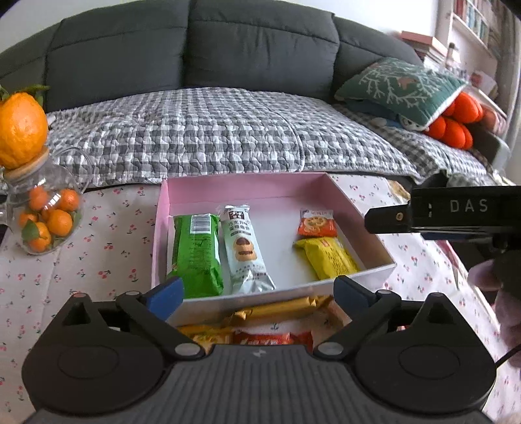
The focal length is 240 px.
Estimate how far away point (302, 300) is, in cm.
20.8
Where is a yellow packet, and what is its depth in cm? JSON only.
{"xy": [329, 257], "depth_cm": 26.4}
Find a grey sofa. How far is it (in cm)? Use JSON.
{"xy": [195, 65], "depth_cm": 69.3}
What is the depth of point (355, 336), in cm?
6.4
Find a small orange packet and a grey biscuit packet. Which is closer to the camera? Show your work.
Small orange packet: at (317, 223), depth: about 31.3 cm
Grey biscuit packet: at (244, 248), depth: about 25.4 cm
Depths: 25.4 < 31.3
Closer: grey biscuit packet
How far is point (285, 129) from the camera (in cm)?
44.0
